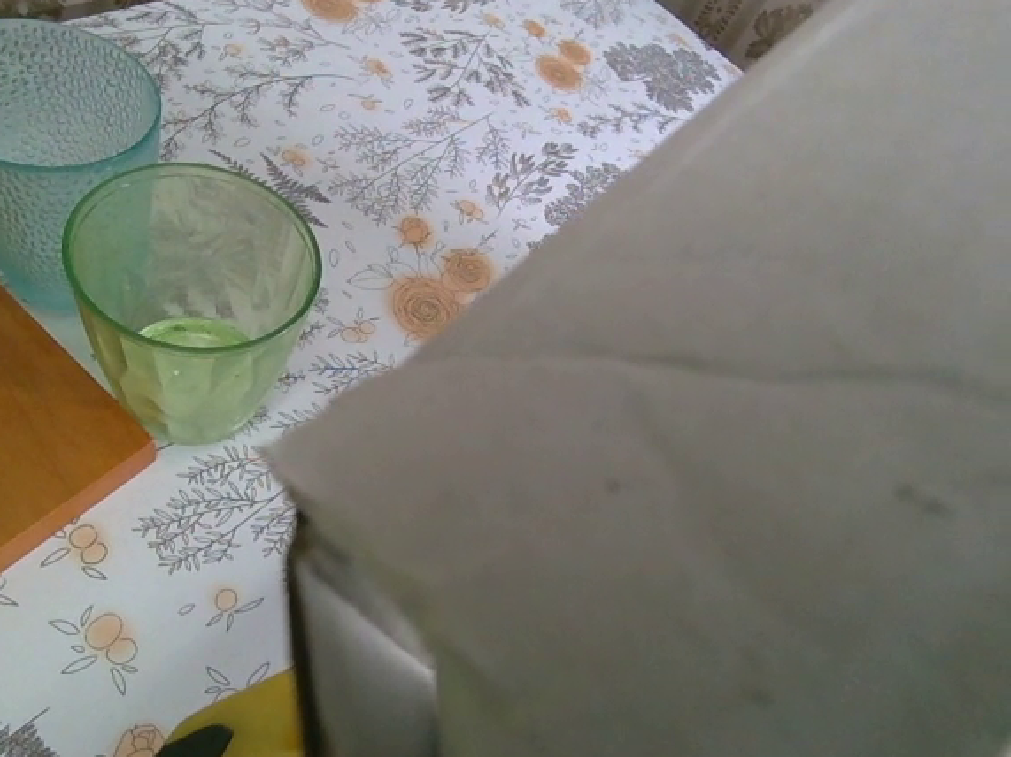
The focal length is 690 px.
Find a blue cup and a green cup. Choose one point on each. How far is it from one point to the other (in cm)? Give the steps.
Blue cup: pixel (32, 108), depth ≈ 27.2 cm
Green cup: pixel (193, 267), depth ≈ 28.7 cm
Offset across the image ≈ 8.5 cm
Depth offset = 28.7 − 27.2 = 1.5 cm
Straight-line distance = √(offset across the image² + depth offset²) = √(8.5² + 1.5²) = 8.6 cm
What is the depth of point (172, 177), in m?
0.249
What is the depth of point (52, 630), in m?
0.242
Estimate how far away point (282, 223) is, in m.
0.260
